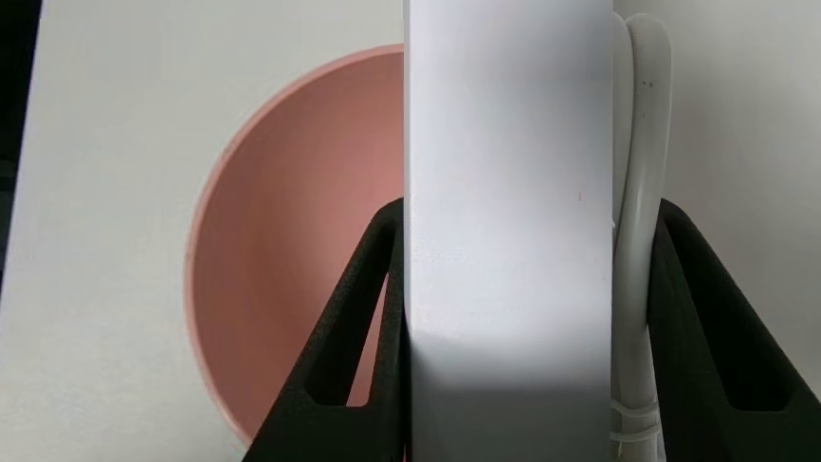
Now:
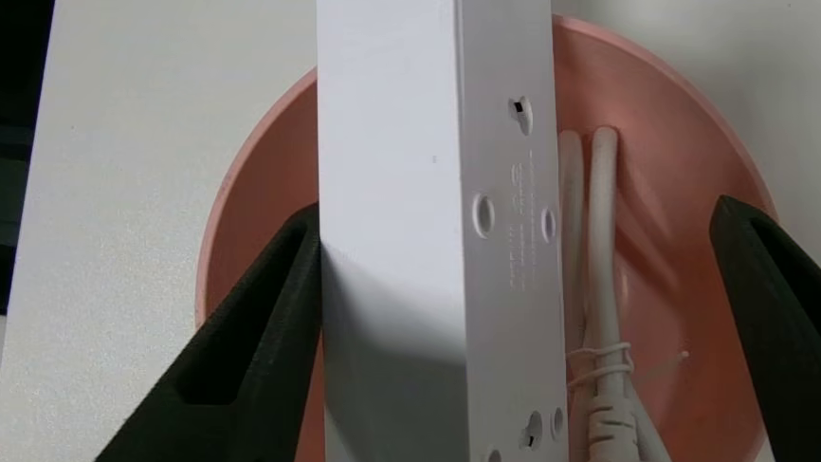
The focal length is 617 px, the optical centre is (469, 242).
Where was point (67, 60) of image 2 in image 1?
[52, 92]
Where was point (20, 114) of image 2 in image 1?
[3, 146]
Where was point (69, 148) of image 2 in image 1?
[55, 167]
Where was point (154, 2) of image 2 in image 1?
[126, 41]
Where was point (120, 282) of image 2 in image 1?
[103, 280]
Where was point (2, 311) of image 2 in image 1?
out of view
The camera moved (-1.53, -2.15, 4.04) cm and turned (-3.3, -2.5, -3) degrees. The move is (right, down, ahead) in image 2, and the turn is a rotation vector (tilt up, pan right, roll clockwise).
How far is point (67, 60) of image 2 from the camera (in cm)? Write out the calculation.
Same point in image 1: (52, 92)
Lens distortion: small
With the camera's turn undone = (52, 92) rotated by (3.3, 2.5, 3) degrees = (93, 38)
Shift in x = 93 - 67 = 26 px
Pixels from centre = 93 - 469 = -376 px
Depth = (focal length * move right - pixels from centre * move ahead) / shift = (617 * (-1.53) - (-376) * 4.04) / 26 = (-944.01 - (-1519.04)) / 26 = 575.03 / 26 = 22.1 cm
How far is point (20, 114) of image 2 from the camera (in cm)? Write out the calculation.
Same point in image 1: (3, 146)
Lens distortion: small
With the camera's turn undone = (3, 146) rotated by (3.3, 2.5, 3) degrees = (45, 90)
Shift in x = 45 - 20 = 25 px
Pixels from centre = 45 - 469 = -424 px
Depth = (focal length * move right - pixels from centre * move ahead) / shift = (617 * (-1.53) - (-424) * 4.04) / 25 = (-944.01 - (-1712.96)) / 25 = 768.95 / 25 = 30.8 cm
